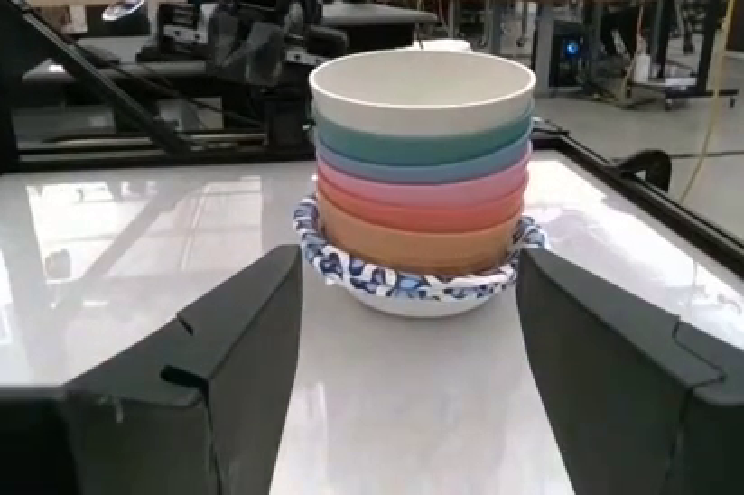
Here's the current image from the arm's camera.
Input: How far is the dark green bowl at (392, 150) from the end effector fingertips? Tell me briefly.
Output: 0.243 m.
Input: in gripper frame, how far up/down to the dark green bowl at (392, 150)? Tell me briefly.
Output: Move 0.054 m down.
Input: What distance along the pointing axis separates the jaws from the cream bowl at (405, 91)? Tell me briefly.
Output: 0.361 m.
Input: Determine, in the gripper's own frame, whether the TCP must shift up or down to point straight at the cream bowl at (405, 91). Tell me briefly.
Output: You'd move down.
